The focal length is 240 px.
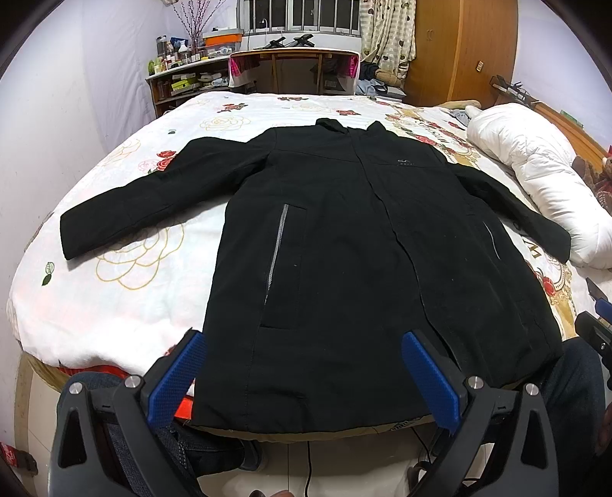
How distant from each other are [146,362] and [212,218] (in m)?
0.243

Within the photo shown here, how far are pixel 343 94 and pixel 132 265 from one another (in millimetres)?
1719

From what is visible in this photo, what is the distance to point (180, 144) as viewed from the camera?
566 millimetres

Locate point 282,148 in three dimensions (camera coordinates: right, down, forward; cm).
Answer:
(-4.8, -20.6, 45.5)

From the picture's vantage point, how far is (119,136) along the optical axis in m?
1.080

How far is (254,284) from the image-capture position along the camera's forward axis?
247 millimetres

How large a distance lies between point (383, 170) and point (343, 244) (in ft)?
0.802

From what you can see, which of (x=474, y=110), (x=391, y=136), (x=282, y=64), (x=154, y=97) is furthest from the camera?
(x=282, y=64)

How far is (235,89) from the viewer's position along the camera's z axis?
4.478 feet

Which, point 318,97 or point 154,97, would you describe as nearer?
point 318,97

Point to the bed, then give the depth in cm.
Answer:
(113, 298), 24.3 cm

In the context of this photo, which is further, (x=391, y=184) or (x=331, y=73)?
(x=331, y=73)

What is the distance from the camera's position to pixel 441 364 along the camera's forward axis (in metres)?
0.073

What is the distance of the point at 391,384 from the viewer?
172 mm

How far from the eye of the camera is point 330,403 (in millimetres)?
163

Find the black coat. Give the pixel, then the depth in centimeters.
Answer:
[336, 248], 28.4 centimeters

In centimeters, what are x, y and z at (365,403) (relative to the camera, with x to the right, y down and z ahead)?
(5.0, 12.8, 16.1)

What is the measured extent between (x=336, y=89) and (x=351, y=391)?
6.296 feet

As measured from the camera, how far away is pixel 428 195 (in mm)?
387
